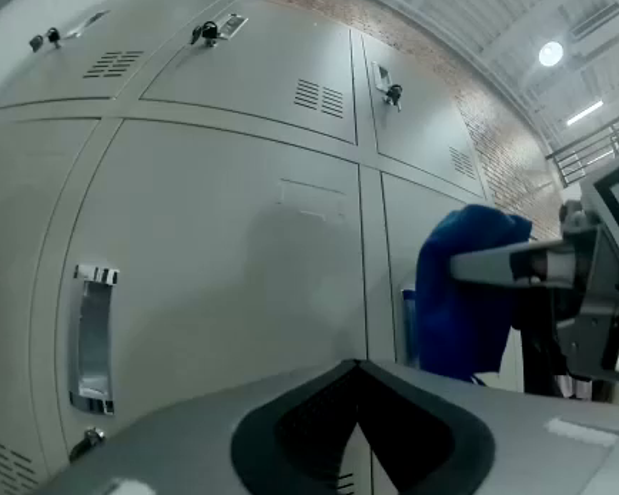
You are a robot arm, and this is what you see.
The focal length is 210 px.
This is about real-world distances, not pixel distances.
Going straight from the point at (301, 134) to the point at (201, 193) covers 12.6 cm.
In this image, the depth of the point at (301, 134) is roughly 23.6 cm.
The straight-line distance between the point at (176, 183) and the point at (291, 266) is 12.7 cm.
The distance from the camera to the point at (176, 183) comes out to 18.2 cm.
The depth at the point at (291, 266) is 18.7 cm.
The point at (430, 317) lies at roughly 15.6 cm from the camera.
Along the camera's viewing axis, the point at (338, 154) is 24.2 cm out.
Along the camera's viewing axis, the point at (201, 193) is 18.6 cm out.
